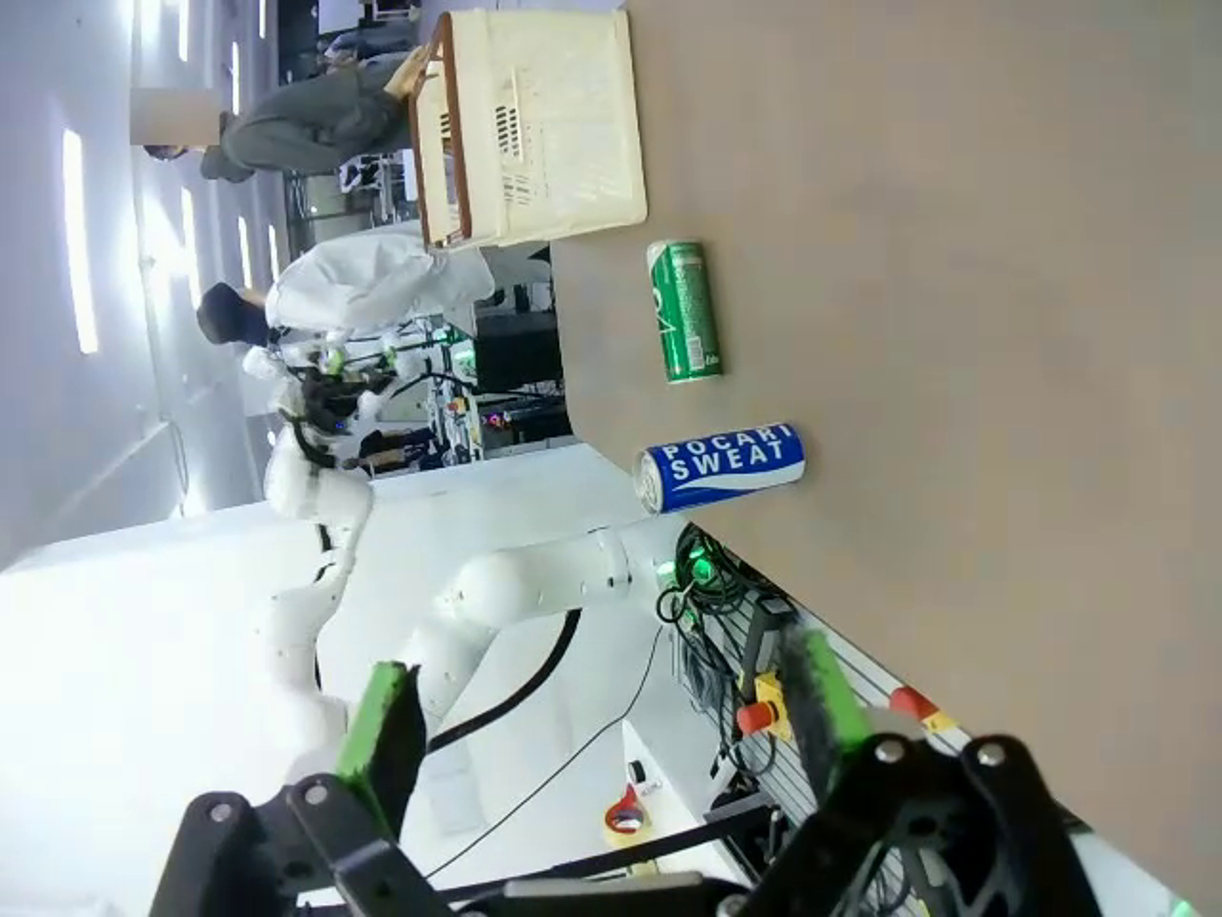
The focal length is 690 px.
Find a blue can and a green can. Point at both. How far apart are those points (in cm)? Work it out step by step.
Blue can: at (724, 465), depth: about 51.3 cm
Green can: at (686, 312), depth: about 61.1 cm
Offset in the image plane: about 14.1 cm
Depth offset = 61.1 - 51.3 = 9.8 cm
Distance = sqrt(offset in the image plane^2 + depth offset^2) = sqrt(14.1^2 + 9.8^2) = 17.2 cm
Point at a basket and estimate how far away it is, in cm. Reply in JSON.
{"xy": [545, 125], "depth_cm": 64.5}
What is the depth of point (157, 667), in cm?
173.8
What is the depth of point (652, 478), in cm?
51.5
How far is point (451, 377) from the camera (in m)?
2.96
